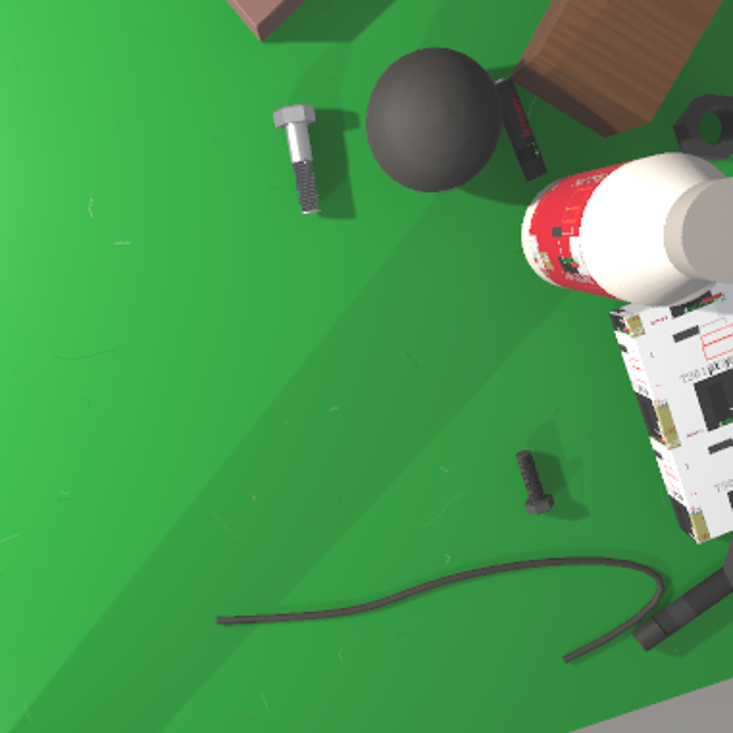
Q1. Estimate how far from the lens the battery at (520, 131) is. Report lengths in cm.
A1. The battery at (520, 131) appears at a camera distance of 36 centimeters.

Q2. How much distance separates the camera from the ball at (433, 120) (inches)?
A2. The ball at (433, 120) sits 12 inches from the camera.

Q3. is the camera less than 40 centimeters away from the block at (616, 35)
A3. yes

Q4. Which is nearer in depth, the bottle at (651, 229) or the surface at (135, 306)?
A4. In this photo, of the bottle at (651, 229) and the surface at (135, 306), the one closer to the camera is the bottle at (651, 229).

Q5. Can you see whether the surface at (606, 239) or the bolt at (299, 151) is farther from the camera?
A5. Between the surface at (606, 239) and the bolt at (299, 151), the more distant from the lens is the bolt at (299, 151).

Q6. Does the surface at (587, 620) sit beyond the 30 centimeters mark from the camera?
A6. yes

